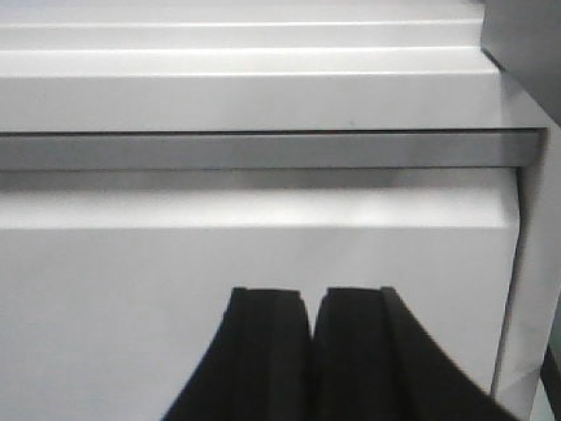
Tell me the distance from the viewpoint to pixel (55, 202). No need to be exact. approximately 10 inches
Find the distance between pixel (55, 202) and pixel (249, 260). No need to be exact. approximately 3 inches
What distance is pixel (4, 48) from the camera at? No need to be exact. approximately 9 inches
